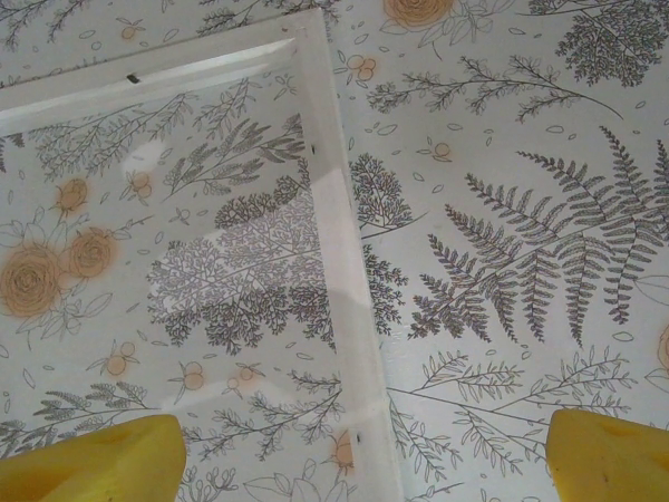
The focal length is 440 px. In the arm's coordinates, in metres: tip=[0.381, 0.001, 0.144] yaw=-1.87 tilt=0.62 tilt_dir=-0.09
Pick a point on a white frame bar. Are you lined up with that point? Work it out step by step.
White frame bar: at (194, 64)
Where the gripper would land if lowered vertically: (401, 379)
Error right in the picture ≈ -0.118 m
Error up in the picture ≈ 0.185 m
Picture right, in the arm's axes = (cos(yaw), sin(yaw)) = (cos(-1.87), sin(-1.87)) = (-0.295, -0.956)
Picture up, in the arm's axes = (-sin(yaw), cos(yaw)) = (0.956, -0.295)
Move = error right × picture right + error up × picture up = -0.118 × (-0.295, -0.956) + 0.185 × (0.956, -0.295) = (0.212, 0.058) m
Target = tip + move = (0.381, 0.001) + (0.212, 0.058) = (0.593, 0.059) m
Length of the move = √(0.212² + 0.058²) = 0.220 m
Lined up (within 0.02 m)? 0.220 ≥ 0.02, so no
